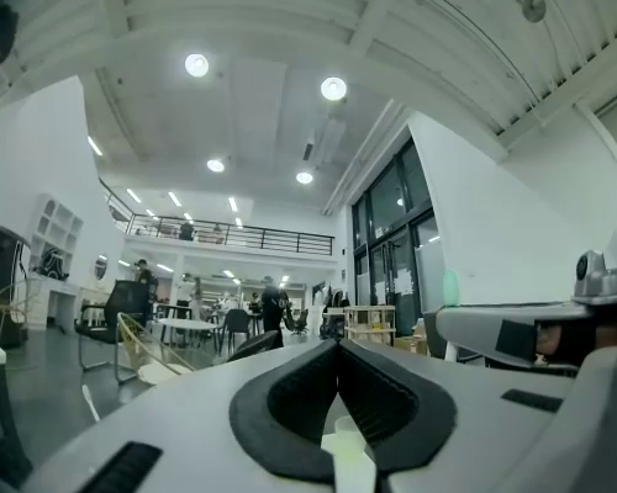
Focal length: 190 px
What's the distance from my viewpoint to the point at [240, 285]? [feet]

21

What's the distance from my viewpoint to the point at [420, 155]? [feet]

9

What's the distance from my viewpoint to the point at [327, 194]? [feet]

22

What's the distance from my viewpoint to the point at [233, 96]? [feet]

12

What's the distance from my viewpoint to the point at [262, 148]? [feet]

17

What's the distance from my viewpoint to the point at [186, 252]? [feet]

18

Can you measure the point at [186, 252] to the point at [233, 96]? [feet]

15

